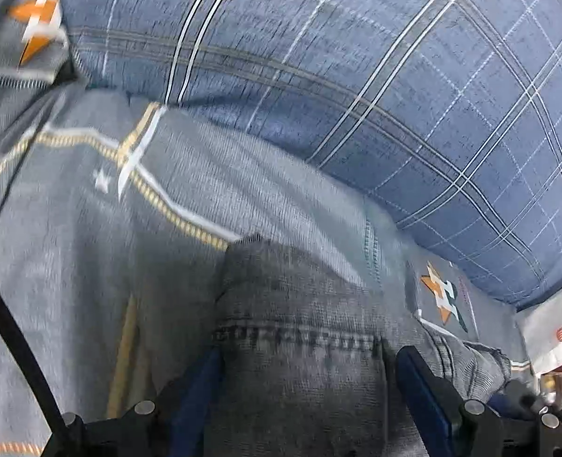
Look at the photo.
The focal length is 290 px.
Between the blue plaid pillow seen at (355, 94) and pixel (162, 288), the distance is 8.8 in.
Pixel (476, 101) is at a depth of 9.3 in.
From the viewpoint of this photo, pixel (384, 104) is 9.6 in away.
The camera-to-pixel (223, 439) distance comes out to 3.5 in.
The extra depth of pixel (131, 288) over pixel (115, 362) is 1.0 in.
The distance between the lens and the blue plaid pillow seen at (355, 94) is 9.4 in.
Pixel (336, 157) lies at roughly 11.3 in from the camera.
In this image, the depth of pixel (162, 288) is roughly 5.7 in.
